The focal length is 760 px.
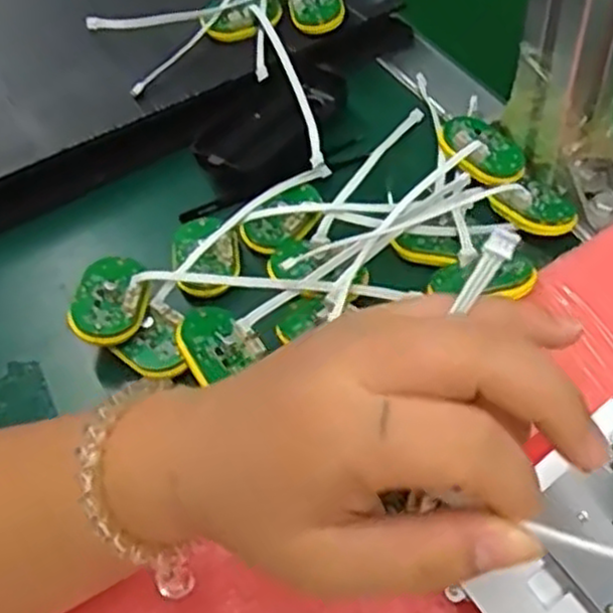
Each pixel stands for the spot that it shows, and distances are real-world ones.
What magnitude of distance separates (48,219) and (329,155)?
17.8 centimetres

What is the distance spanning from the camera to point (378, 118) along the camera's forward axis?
1.599 feet

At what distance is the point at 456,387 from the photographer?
6.89 inches

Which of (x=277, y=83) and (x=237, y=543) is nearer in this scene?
(x=237, y=543)

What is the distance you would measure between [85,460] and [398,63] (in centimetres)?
39.6

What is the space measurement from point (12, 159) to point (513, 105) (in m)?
0.30

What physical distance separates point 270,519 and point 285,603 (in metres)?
0.12

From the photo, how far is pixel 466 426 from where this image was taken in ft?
0.56

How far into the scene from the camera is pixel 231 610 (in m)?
0.31

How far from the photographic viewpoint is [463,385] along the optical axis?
17.5 cm

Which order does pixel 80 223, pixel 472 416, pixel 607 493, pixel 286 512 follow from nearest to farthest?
pixel 472 416 → pixel 286 512 → pixel 607 493 → pixel 80 223

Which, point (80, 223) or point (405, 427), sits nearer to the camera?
point (405, 427)

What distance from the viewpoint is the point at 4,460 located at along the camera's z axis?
28.4 cm

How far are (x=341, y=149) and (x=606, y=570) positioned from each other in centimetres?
31.6

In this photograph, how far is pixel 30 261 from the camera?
1.491 ft

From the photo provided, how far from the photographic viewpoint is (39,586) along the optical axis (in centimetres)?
28.7

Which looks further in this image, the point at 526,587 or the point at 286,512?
the point at 526,587

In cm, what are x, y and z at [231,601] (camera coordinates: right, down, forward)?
(-3.0, 11.8, 30.8)

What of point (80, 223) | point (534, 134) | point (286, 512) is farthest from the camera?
point (80, 223)

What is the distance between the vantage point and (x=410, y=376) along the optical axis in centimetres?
17.6

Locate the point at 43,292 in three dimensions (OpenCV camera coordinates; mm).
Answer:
(-149, -8, 435)

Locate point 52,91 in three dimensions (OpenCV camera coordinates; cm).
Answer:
(-16.3, -13.9, 49.2)

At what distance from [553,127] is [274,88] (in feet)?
0.60
